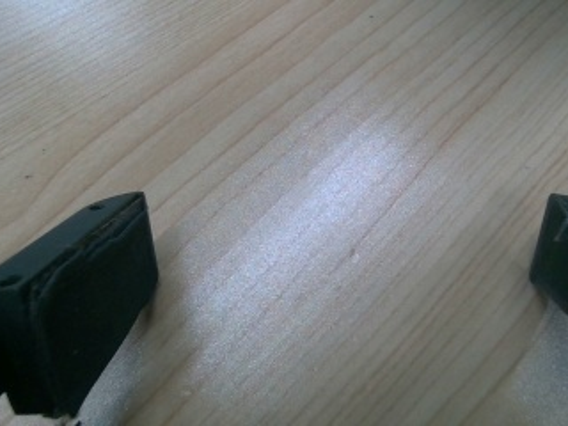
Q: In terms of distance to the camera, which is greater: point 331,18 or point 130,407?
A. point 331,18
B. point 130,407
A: A. point 331,18
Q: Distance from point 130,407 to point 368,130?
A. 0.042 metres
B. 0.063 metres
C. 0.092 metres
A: C. 0.092 metres
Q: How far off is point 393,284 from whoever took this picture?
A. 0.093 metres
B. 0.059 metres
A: A. 0.093 metres
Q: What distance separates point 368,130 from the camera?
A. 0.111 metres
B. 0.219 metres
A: A. 0.111 metres
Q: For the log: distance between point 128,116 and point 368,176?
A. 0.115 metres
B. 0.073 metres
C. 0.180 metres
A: B. 0.073 metres
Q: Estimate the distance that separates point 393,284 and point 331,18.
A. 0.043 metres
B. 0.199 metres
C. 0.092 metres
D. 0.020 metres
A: C. 0.092 metres
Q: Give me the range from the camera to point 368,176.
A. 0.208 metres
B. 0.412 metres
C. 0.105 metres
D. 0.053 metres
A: C. 0.105 metres
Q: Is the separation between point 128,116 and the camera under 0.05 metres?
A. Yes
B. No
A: B. No
